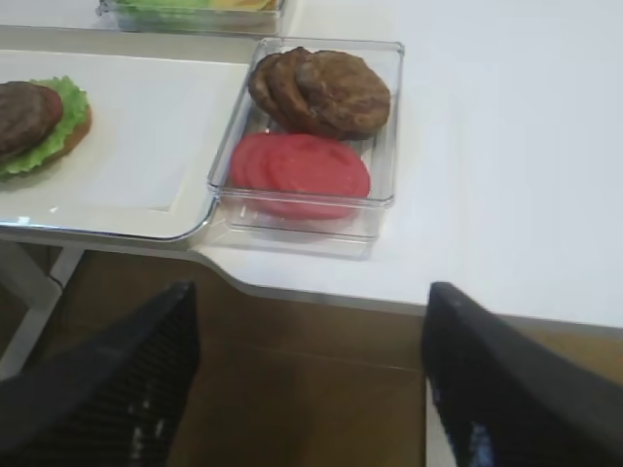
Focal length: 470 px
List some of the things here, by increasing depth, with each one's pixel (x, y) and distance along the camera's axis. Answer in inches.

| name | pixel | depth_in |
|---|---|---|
| red tomato slice | [300, 163] | 14.5 |
| brown meat patty | [283, 88] | 15.0 |
| brown meat patty | [338, 88] | 15.3 |
| brown meat patty | [25, 116] | 15.4 |
| brown meat patty | [259, 90] | 15.4 |
| red tomato slice | [54, 103] | 16.3 |
| clear plastic container | [378, 153] | 16.4 |
| green lettuce leaf | [74, 99] | 16.9 |
| white tray | [162, 105] | 18.3 |
| clear plastic container | [156, 16] | 19.3 |

